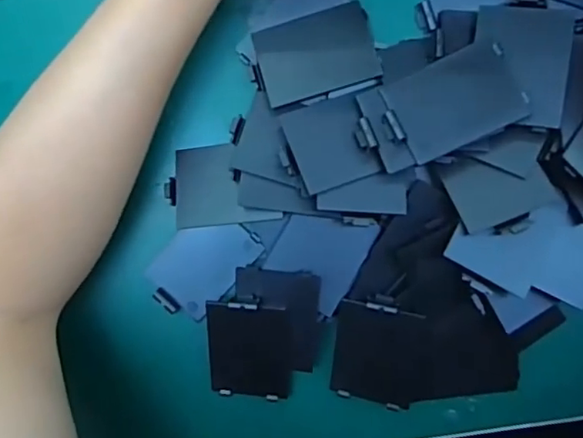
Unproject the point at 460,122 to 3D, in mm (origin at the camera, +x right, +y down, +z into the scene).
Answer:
(84, -48, 290)

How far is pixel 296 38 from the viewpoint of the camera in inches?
12.26

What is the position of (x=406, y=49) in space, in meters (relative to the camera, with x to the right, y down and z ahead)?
(0.061, -0.090, 0.307)

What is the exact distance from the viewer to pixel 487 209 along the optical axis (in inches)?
11.57

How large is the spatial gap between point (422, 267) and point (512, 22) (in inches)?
5.18

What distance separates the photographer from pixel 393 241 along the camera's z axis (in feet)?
0.979

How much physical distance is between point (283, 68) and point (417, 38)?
0.240 feet

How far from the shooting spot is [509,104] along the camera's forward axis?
0.944ft

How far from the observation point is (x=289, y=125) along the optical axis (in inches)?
12.01

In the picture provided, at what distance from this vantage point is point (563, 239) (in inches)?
11.68

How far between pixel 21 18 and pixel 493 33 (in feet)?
0.867

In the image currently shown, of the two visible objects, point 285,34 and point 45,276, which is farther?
point 285,34

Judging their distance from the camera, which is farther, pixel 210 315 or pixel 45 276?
pixel 210 315

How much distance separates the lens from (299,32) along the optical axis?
311 millimetres

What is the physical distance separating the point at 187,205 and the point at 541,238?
7.28 inches

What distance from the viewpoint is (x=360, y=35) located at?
0.307 metres

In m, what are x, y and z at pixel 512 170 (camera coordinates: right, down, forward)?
(0.111, -0.024, 0.295)

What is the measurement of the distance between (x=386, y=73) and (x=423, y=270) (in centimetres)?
10.4

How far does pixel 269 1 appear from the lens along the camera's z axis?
309 millimetres

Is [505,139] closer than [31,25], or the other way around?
[505,139]

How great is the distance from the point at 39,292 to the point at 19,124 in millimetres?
83
